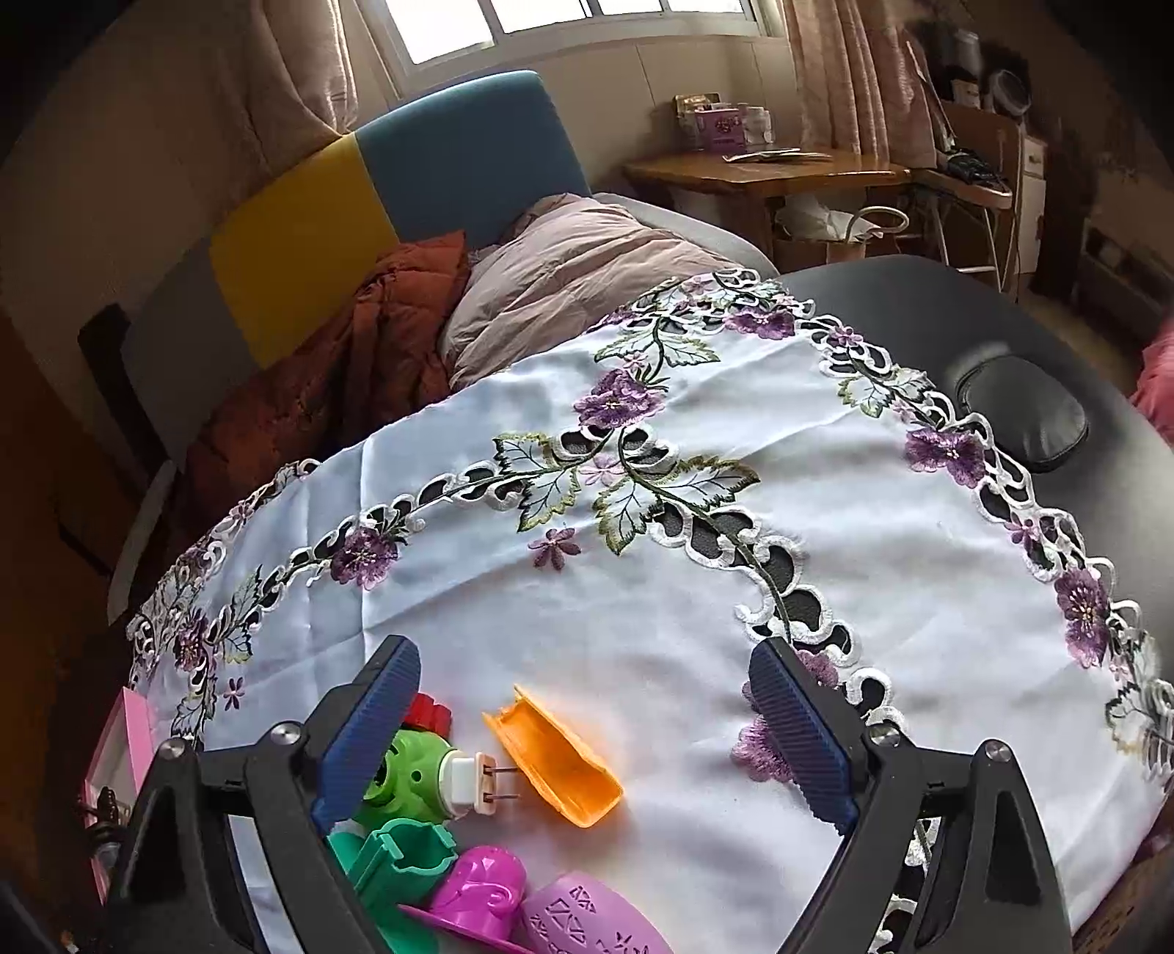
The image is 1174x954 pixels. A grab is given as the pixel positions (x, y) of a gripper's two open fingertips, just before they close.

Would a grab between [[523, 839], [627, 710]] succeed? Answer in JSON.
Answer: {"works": true}

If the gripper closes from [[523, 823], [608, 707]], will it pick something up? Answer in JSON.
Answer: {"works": true}

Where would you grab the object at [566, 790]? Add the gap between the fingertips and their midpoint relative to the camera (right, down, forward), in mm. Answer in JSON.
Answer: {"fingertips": [[515, 789], [593, 716]], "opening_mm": 47, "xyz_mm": [-13, 102, 172]}

